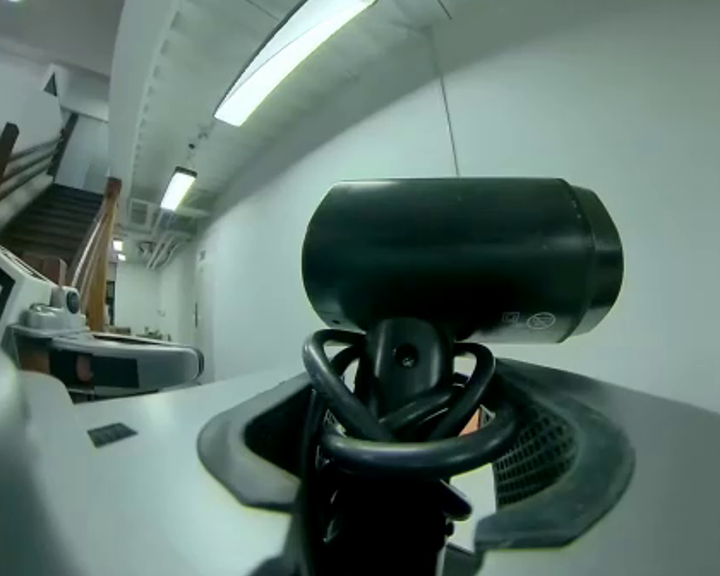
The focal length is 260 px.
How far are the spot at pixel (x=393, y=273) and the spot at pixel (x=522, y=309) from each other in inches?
2.0 in.
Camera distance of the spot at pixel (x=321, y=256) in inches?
3.9 in.
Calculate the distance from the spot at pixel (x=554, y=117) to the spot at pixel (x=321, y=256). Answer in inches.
38.8 in.
